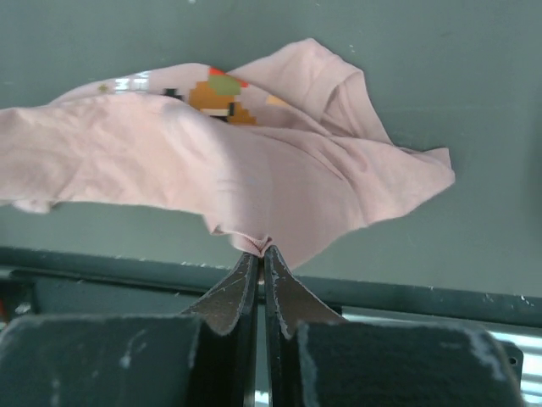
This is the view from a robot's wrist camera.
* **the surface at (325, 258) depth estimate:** 36.6 cm
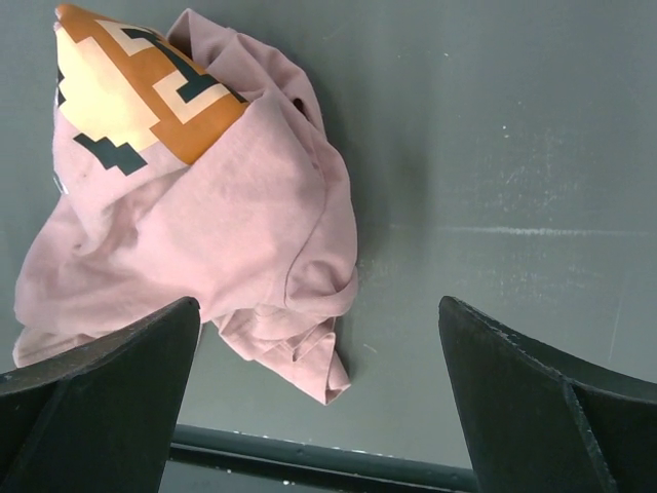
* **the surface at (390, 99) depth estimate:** 24.2 cm
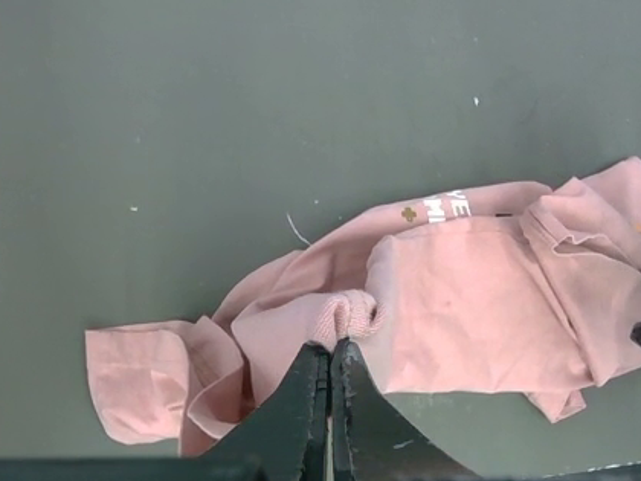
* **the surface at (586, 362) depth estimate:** 43.6 cm
